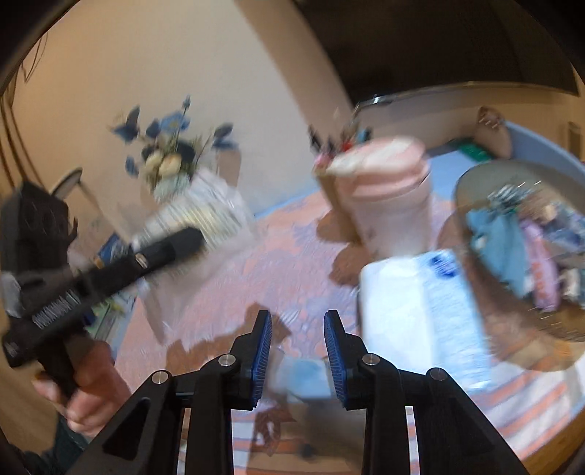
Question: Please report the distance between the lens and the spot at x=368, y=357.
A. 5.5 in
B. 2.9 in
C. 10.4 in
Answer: B.

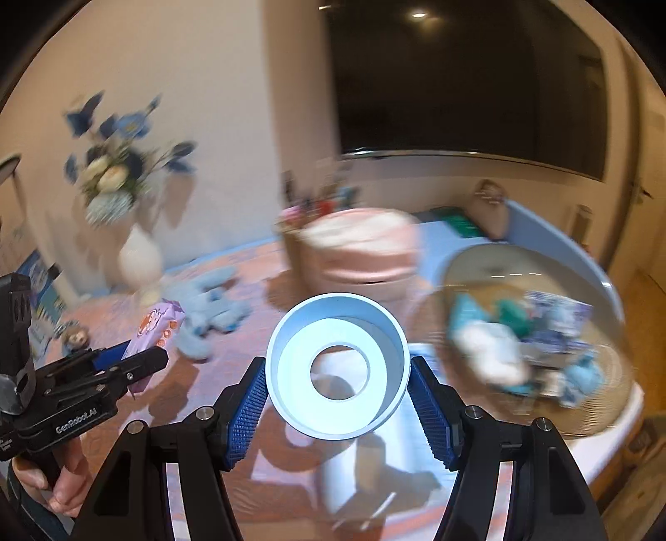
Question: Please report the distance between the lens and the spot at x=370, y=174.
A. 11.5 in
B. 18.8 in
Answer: B.

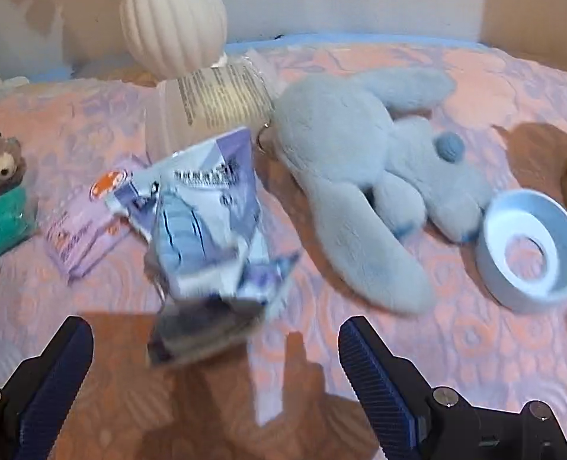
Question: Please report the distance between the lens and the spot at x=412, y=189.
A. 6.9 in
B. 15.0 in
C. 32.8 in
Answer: A.

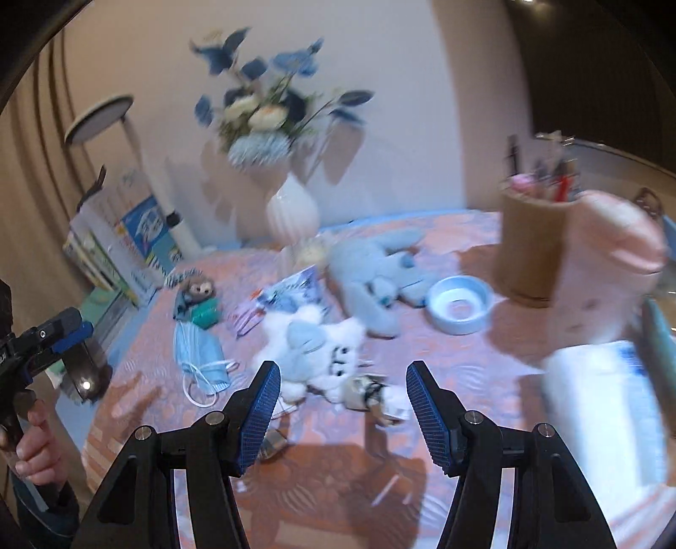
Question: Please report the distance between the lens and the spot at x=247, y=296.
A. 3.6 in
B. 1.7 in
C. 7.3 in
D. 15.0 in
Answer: D.

